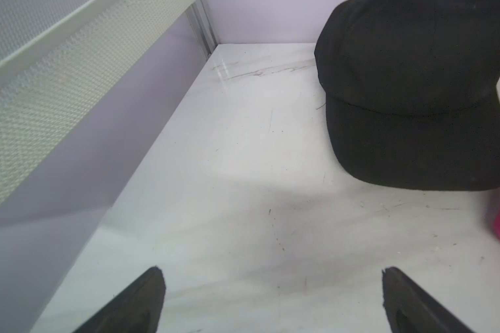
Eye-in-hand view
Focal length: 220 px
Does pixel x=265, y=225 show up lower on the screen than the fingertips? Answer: no
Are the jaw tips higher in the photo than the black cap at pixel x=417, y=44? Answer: no
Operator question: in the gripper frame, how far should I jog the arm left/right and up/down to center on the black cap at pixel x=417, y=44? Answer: 12.9 cm to the right, 8.1 cm up
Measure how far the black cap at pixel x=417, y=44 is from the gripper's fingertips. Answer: 22.0 cm
